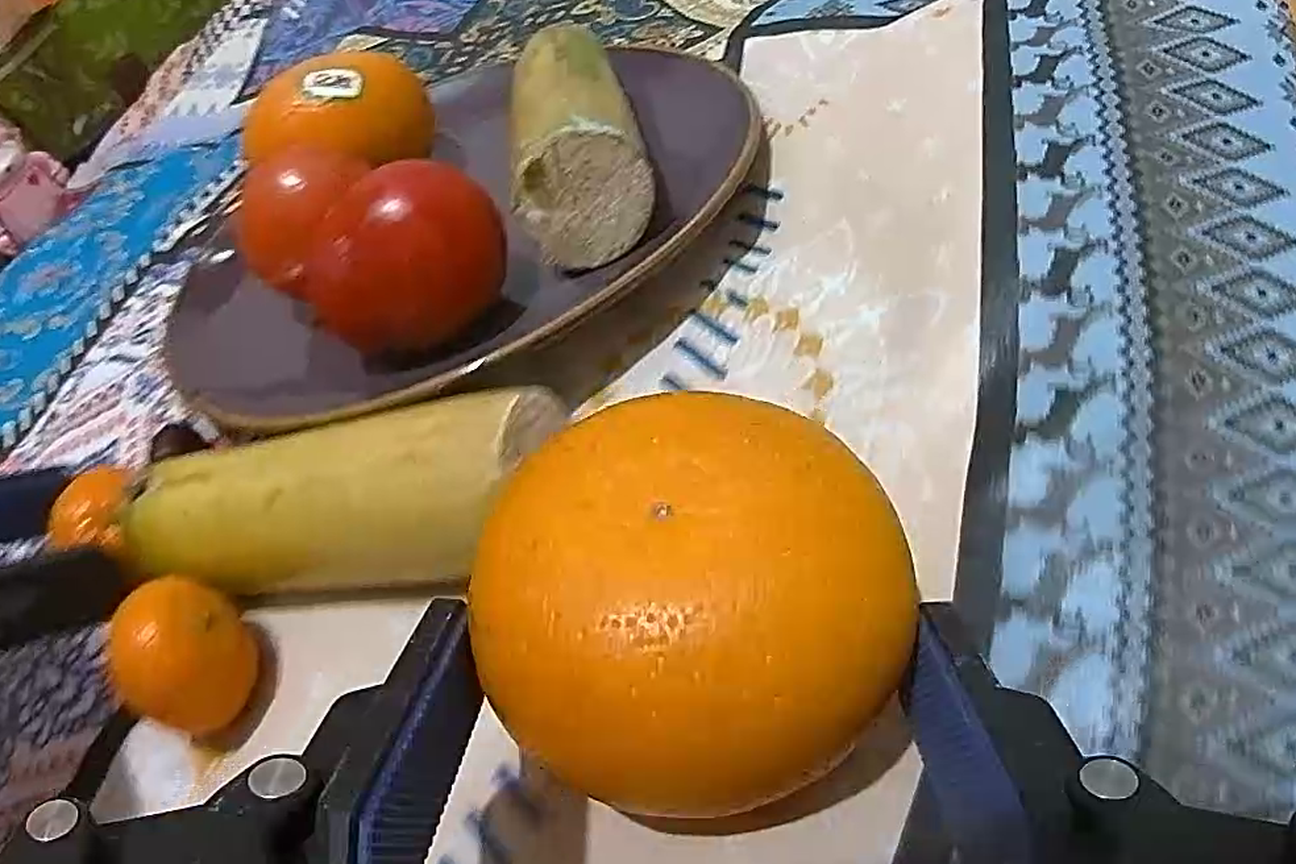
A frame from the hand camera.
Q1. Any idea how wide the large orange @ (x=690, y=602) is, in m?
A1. Maybe 0.059 metres.

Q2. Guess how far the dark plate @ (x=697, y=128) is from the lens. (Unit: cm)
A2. It's 22.1 centimetres away.

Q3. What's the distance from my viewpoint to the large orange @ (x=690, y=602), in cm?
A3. I'd say 9.3 centimetres.

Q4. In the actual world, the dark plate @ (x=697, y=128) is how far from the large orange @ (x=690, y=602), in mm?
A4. They're about 165 millimetres apart.

